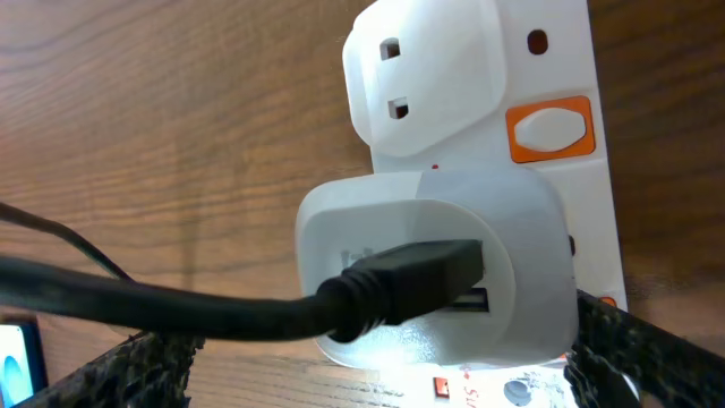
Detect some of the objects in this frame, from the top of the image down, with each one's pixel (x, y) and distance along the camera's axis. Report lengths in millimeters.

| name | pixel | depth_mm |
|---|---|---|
| white plug adapter | [419, 74] | 107 |
| white power strip | [454, 85] | 102 |
| black USB cable | [395, 286] | 50 |
| white plug adapter | [529, 316] | 73 |

